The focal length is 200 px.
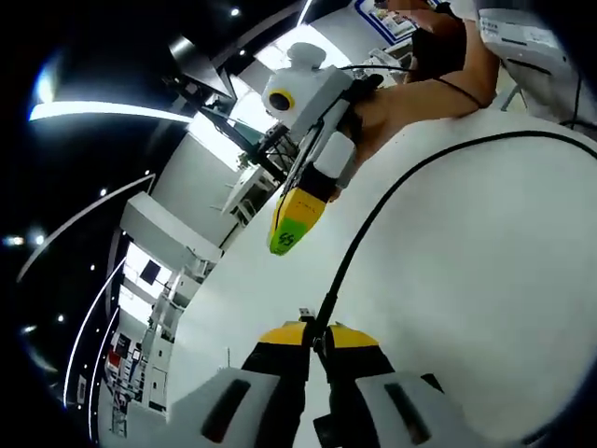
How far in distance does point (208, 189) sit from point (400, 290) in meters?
4.955

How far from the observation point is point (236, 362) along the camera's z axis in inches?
9.37

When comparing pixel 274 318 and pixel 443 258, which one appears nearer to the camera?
pixel 443 258

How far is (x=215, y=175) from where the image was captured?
4.127 m

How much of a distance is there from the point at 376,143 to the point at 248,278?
13.30 inches

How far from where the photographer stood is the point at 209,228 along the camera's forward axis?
15.223ft

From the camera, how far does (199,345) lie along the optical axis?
0.384m

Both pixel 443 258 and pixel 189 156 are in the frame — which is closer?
pixel 443 258

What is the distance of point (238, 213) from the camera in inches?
87.77

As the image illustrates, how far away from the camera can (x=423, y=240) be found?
0.153m

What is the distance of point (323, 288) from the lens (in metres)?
0.213

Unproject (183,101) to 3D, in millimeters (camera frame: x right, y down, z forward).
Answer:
(-2467, -2414, 2500)

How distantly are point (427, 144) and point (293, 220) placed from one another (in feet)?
0.706

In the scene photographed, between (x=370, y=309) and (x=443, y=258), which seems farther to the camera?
(x=370, y=309)

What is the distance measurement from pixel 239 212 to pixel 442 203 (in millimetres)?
2303

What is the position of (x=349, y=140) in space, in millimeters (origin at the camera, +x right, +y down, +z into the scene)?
(26, -65, 133)

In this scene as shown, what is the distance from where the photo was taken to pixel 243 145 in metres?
0.664
